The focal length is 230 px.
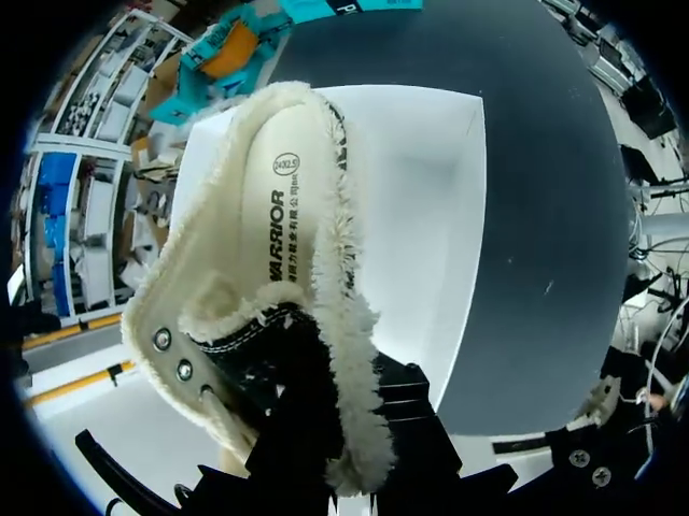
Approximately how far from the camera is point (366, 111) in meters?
0.160

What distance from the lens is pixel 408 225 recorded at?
0.266 metres

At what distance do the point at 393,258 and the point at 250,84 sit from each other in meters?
1.761

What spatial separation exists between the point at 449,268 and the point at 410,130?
144 millimetres

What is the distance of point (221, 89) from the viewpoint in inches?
40.55

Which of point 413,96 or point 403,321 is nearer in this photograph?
point 413,96

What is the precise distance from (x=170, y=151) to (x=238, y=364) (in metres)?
1.700

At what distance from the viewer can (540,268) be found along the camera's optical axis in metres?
0.220

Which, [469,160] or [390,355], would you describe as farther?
[390,355]

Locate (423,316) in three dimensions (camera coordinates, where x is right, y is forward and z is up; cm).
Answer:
(9.0, 26.8, -6.5)

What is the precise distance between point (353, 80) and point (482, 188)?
29.4 cm

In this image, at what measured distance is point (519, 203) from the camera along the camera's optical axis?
223 mm

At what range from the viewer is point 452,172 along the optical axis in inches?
9.58

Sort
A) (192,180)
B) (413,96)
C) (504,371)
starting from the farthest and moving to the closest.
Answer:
(504,371), (192,180), (413,96)

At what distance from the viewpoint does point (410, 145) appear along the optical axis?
0.216 meters

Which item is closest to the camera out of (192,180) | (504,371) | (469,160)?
(469,160)

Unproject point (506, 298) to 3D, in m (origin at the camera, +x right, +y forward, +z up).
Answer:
(0.196, 0.237, -0.043)

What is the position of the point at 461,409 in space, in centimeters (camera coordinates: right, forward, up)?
(16.3, 25.8, -21.5)

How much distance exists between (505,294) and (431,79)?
0.320 m

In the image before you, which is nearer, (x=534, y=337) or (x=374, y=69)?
(x=534, y=337)

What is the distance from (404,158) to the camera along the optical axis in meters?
0.255

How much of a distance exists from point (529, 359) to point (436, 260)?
0.679 ft

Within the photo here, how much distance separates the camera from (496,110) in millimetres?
216
